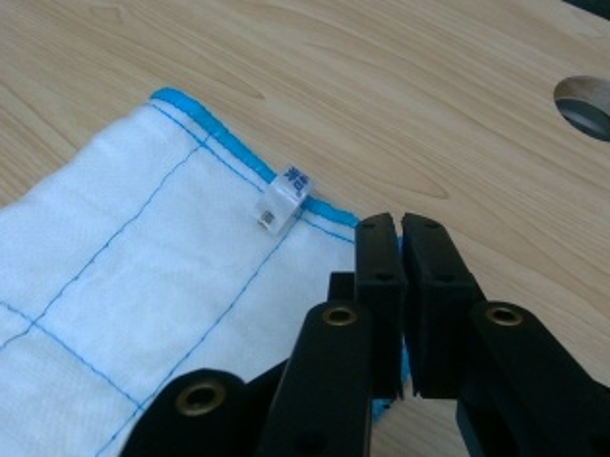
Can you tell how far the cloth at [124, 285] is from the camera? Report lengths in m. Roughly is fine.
Approximately 0.14 m.
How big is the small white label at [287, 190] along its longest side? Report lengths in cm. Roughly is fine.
It's about 2 cm long.
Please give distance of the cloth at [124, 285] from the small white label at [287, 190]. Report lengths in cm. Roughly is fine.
They're about 6 cm apart.
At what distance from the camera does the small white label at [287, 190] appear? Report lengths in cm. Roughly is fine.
15 cm.
